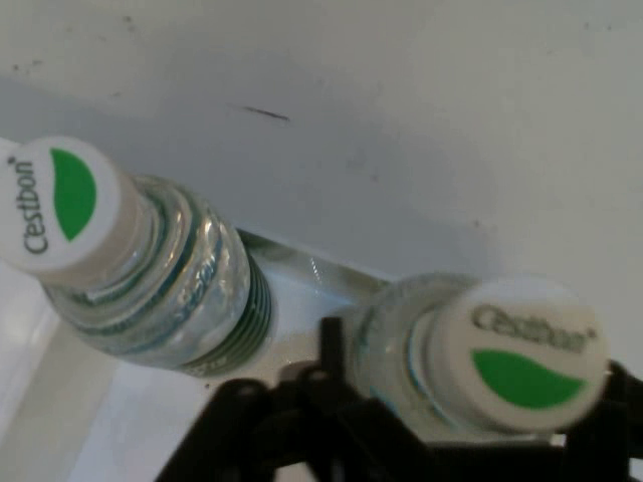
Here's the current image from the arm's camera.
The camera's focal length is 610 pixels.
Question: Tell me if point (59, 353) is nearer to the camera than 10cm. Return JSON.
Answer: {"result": false}

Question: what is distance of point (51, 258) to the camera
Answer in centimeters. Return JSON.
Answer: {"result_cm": 12.9}

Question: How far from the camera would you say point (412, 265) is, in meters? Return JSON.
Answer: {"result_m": 0.322}

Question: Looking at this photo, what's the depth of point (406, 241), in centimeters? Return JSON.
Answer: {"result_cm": 32.6}

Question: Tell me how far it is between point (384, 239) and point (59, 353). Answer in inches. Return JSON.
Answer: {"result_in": 6.6}

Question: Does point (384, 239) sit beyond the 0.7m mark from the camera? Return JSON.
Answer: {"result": false}

